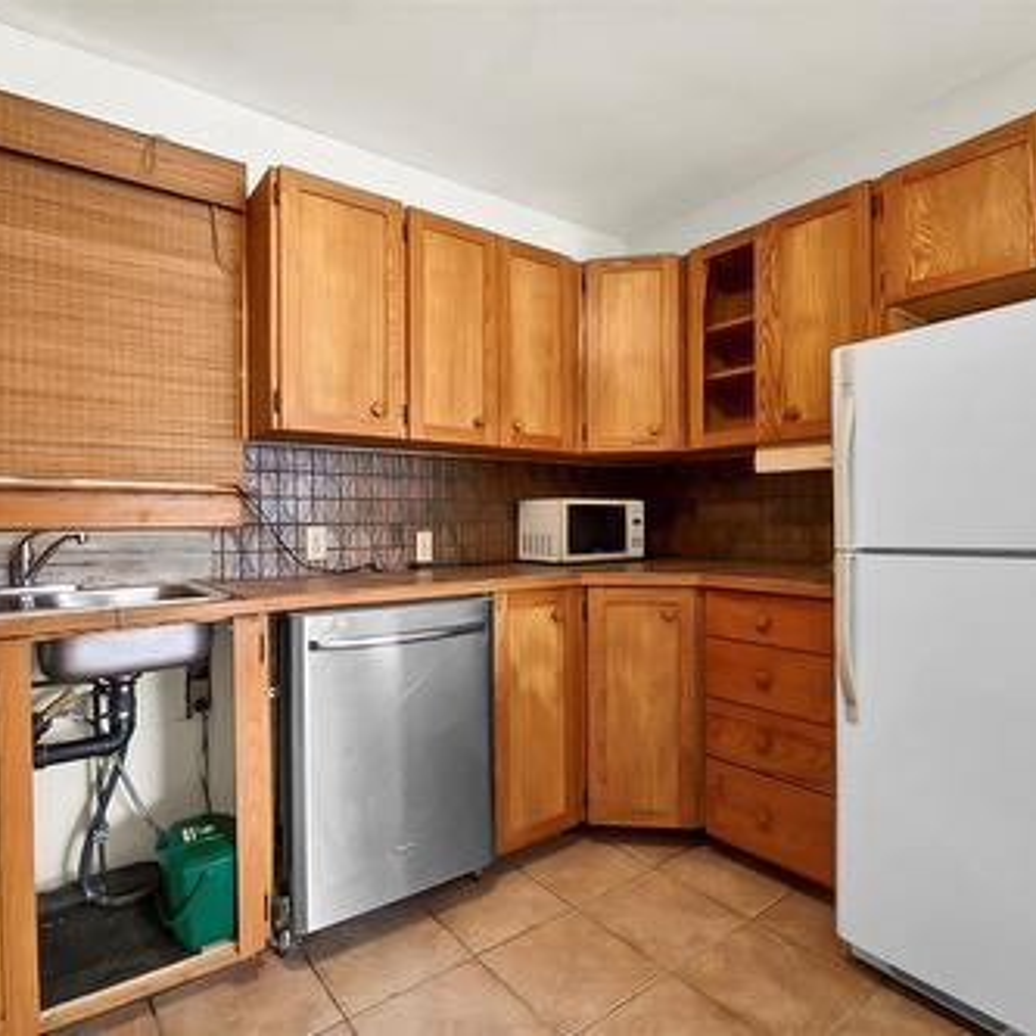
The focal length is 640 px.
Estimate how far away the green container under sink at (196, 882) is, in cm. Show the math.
Edges: (193, 816), (201, 951)
True size ≈ 32.9 cm
Size in the image = √((201 - 193)² + (951 - 816)²) = 135 px
Distance = focal length × true size / size in the image = 640 × 32.9 / 135 = 156.0 cm
